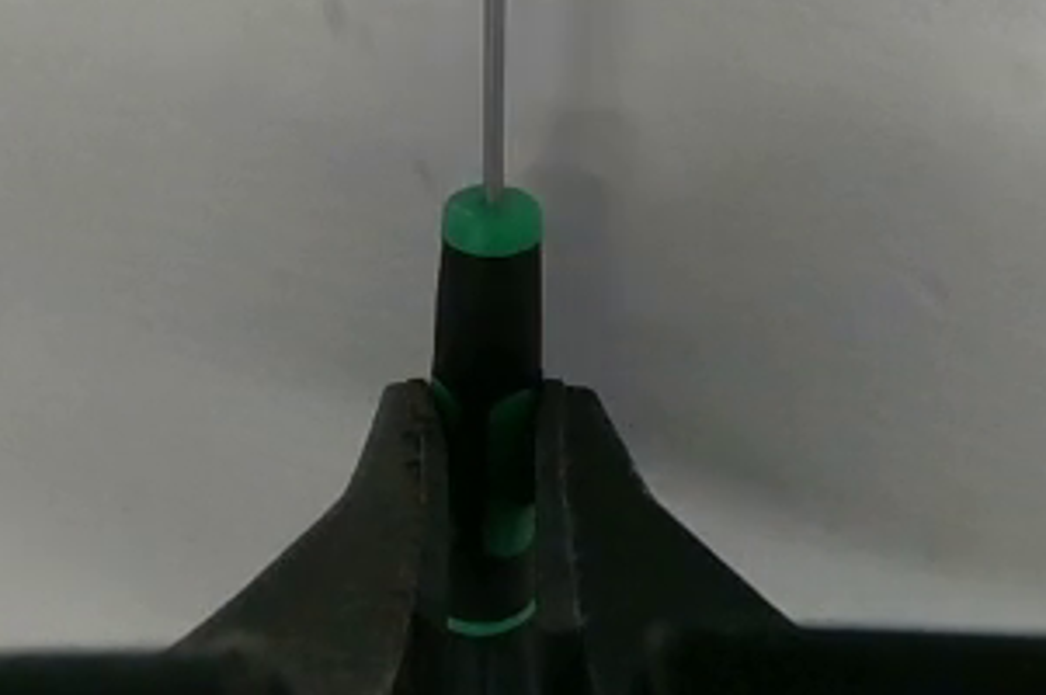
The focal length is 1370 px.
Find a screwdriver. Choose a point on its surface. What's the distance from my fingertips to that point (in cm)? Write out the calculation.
Where the fingertips would meet: at (488, 426), depth ≈ 14.9 cm
Screwdriver: at (484, 377), depth ≈ 14.1 cm
Forward = object depth - fingertip depth = 14.1 - 14.9 = -0.8 cm
Right of the fingertips ≈ 0.0 cm
Down from the fingertips ≈ -0.6 cm
Distance = √(forward² + right² + down²) = √((-0.8)² + 0.0² + (-0.6)²) = 1.0 cm
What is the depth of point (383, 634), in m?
0.082
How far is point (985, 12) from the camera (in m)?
0.140
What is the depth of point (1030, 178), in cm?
14.6
